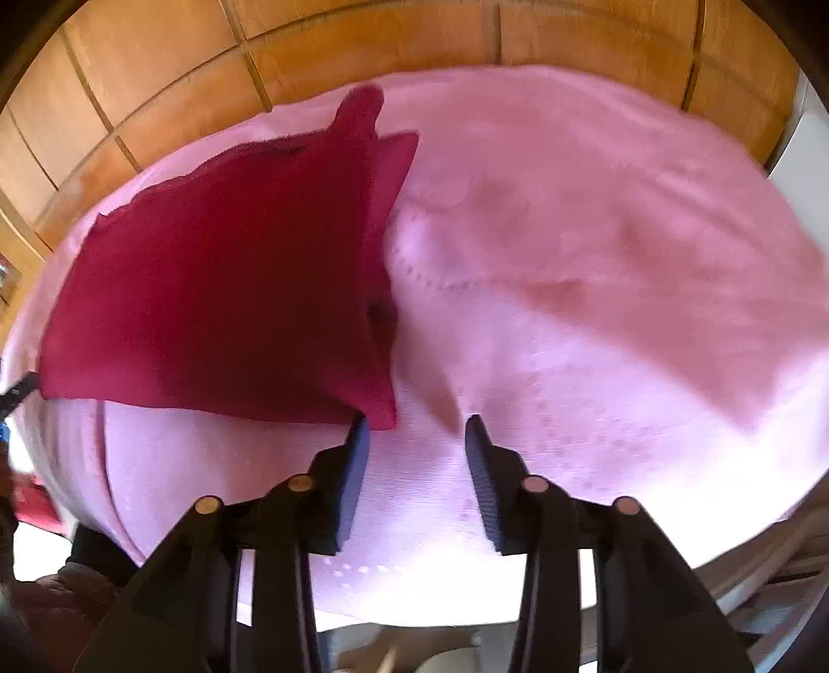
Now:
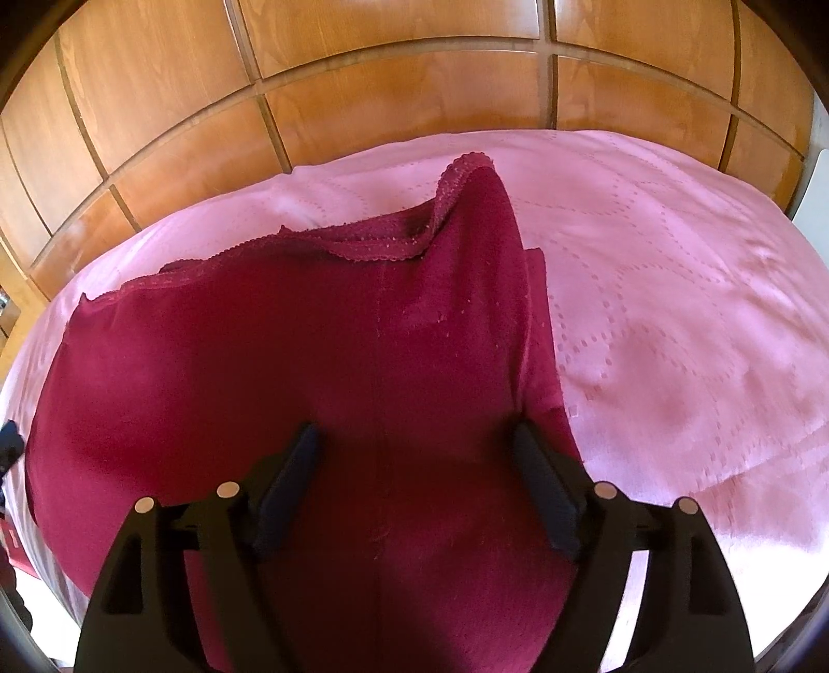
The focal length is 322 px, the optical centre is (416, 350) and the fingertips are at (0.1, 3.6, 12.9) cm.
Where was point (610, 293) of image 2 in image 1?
[480, 163]
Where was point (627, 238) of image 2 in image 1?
[516, 132]
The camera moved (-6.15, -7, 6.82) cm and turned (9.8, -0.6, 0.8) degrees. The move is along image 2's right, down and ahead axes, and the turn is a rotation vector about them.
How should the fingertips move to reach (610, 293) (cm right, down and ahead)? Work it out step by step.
In image 1: (480, 163)
Lens distortion: too large to triangulate
Estimated depth ≈ 15.6 cm
Right of the camera ≈ 11.0 cm
Down from the camera ≈ -3.2 cm
From the fingertips = (right, down, depth) - fingertips = (11.0, -3.2, 15.6) - (0.1, 3.6, 12.9) = (10.9, -6.8, 2.7) cm
Is that point where the fingertips would close? no
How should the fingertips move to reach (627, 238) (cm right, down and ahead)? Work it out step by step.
In image 1: (516, 132)
Lens distortion: too large to triangulate
Estimated depth ≈ 18.1 cm
Right of the camera ≈ 14.9 cm
Down from the camera ≈ -7.9 cm
From the fingertips = (right, down, depth) - fingertips = (14.9, -7.9, 18.1) - (0.1, 3.6, 12.9) = (14.8, -11.5, 5.2) cm
Is that point where the fingertips would close? no
